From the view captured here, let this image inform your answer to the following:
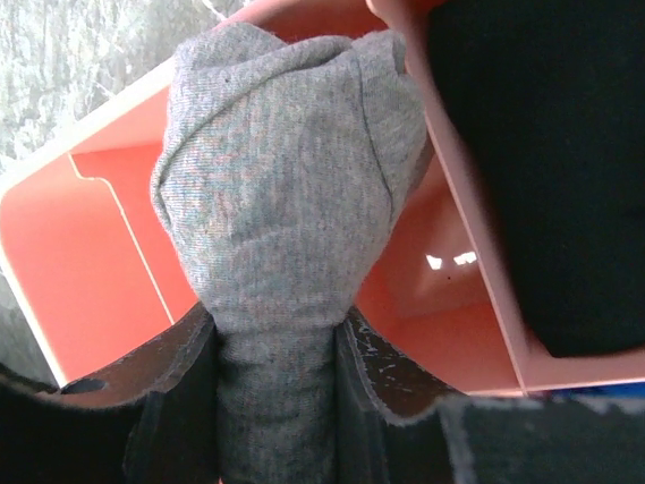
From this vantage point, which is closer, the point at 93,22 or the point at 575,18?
the point at 575,18

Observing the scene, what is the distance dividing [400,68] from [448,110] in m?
0.03

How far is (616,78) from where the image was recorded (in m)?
0.11

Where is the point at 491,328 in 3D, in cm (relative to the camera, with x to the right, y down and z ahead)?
(5.9, 3.0, 17.3)

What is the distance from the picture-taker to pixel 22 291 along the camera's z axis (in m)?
0.20

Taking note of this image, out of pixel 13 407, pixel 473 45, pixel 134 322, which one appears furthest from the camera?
pixel 134 322

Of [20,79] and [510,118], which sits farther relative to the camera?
[20,79]

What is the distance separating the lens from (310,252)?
0.10 meters

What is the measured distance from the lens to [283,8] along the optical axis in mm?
113

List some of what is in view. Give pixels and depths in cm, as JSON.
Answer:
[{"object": "grey underwear roll", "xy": [286, 190], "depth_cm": 10.1}, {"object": "pink tray", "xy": [43, 254], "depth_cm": 20.6}, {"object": "black roll", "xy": [597, 155], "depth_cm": 11.5}]

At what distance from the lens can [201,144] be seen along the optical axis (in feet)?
0.33

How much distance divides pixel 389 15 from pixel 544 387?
10.2 cm

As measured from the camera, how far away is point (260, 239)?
0.336ft

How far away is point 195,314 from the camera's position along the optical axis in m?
0.11

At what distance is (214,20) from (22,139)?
0.553 ft

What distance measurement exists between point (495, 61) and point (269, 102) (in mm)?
59

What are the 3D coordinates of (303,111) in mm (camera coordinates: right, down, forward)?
(-4, -26, 97)

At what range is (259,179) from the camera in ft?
0.33
